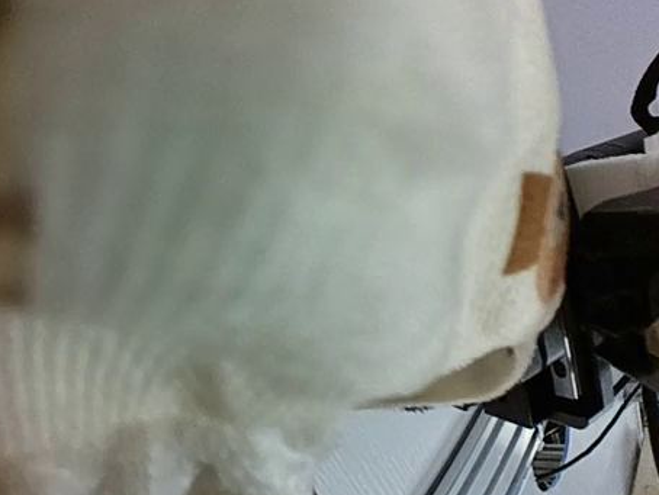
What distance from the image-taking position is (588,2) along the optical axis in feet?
1.421

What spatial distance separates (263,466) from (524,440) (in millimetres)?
380

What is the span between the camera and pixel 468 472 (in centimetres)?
30.4

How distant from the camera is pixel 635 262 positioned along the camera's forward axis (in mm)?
76

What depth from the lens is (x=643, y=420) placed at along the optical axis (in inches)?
28.15

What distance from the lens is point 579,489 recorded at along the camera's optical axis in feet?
1.527

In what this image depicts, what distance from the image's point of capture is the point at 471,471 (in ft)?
1.008

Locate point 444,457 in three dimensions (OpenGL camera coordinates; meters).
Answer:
(0.078, -0.139, -0.302)

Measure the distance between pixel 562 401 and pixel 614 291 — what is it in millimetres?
66

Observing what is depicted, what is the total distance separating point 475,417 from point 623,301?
28.1cm

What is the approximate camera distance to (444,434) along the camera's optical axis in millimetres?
306

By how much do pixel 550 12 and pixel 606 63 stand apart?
0.267 feet

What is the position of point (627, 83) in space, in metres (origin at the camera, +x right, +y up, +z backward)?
(0.331, 0.171, -0.454)

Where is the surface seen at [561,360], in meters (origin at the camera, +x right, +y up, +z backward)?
(0.069, -0.034, -0.134)

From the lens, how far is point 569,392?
0.134m

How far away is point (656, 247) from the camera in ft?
0.226

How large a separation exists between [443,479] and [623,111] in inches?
16.87

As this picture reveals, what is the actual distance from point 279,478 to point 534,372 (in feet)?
0.319
